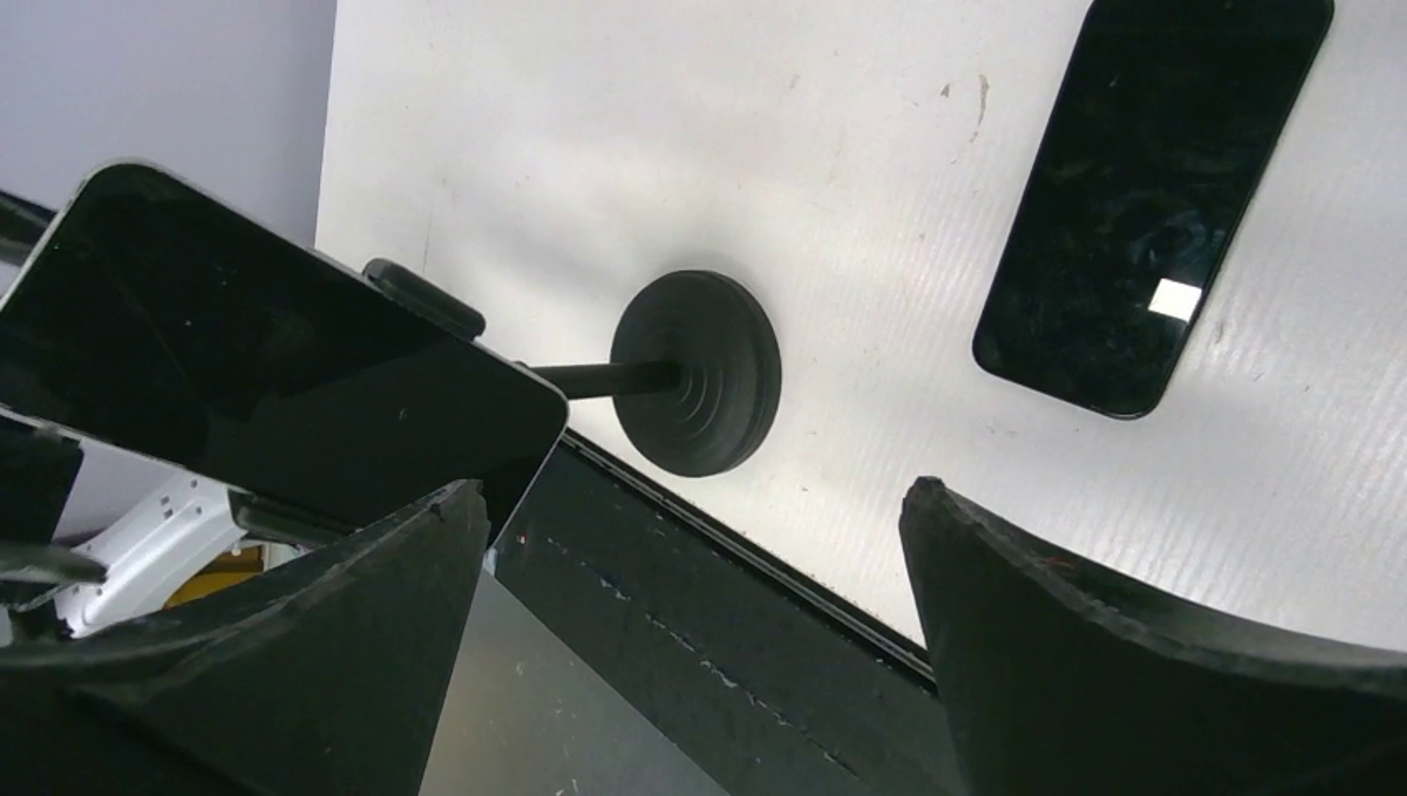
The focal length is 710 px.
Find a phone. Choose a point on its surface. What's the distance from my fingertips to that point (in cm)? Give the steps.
Where the fingertips would meet: at (682, 484), depth ~ 14.9 cm
Phone: at (1188, 67), depth ~ 24.0 cm
Ahead = object depth - fingertip depth = 24.0 - 14.9 = 9.1 cm
Right of the fingertips ~ 17.5 cm
Down from the fingertips ~ -13.2 cm
Distance = sqrt(ahead**2 + right**2 + down**2) = sqrt(9.1**2 + 17.5**2 + (-13.2)**2) = 23.7 cm
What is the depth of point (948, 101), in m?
0.302
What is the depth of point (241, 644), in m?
0.070
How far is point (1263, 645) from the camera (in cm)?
6.2
